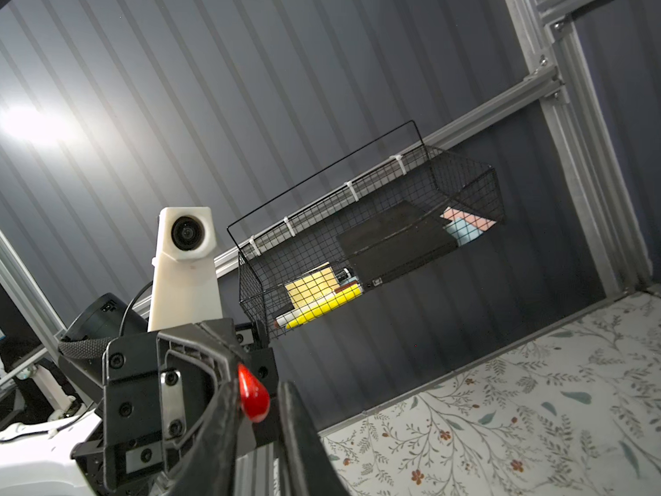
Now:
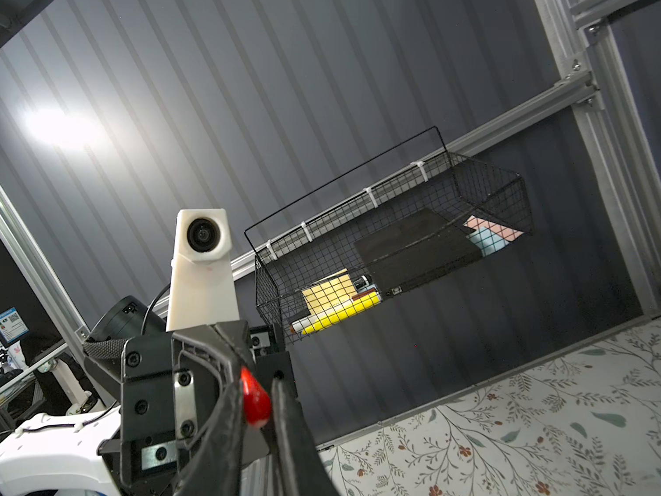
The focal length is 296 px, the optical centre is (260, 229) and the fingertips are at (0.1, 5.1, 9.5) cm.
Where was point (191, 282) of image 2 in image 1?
[174, 281]
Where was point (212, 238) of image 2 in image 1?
[197, 236]
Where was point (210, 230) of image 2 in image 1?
[194, 228]
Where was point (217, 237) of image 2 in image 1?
[201, 235]
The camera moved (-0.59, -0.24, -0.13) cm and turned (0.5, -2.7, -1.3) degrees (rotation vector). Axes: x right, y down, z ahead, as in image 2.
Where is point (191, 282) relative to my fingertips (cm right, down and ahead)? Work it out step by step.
Same point in image 1: (174, 281)
Lens distortion: small
Without the rotation = (174, 281) rotated by (-0.5, 2.7, 1.3) degrees = (188, 281)
Disparity in x = 188 - 191 = -3 px, too small to triangulate
Depth by eye ≈ 17.4 cm
Right of the camera ≈ -4.1 cm
Down from the camera ≈ 2.9 cm
Offset = (right, down, depth) - fingertips = (-4.1, 2.9, 17.4) - (0.1, 5.1, 9.5) = (-4.2, -2.2, 7.9) cm
Would the fingertips close on that exact spot? no
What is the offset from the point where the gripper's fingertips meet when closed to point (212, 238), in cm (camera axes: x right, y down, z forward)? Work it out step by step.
Same point in image 1: (197, 236)
Lens distortion: small
Without the rotation = (197, 236) rotated by (-0.5, 2.7, 1.3) degrees = (211, 237)
Disparity in x = 211 - 212 = -1 px, too small to triangulate
Depth by eye ≈ 18.3 cm
Right of the camera = (x - centre x) × depth / focal length = (212 - 260) × 18.3 / 296 = -3.0 cm
Down from the camera = (y - centre y) × depth / focal length = (238 - 229) × 18.3 / 296 = 0.6 cm
Offset = (right, down, depth) - fingertips = (-3.0, 0.6, 18.3) - (0.1, 5.1, 9.5) = (-3.1, -4.5, 8.8) cm
Would the fingertips close on that exact spot? no
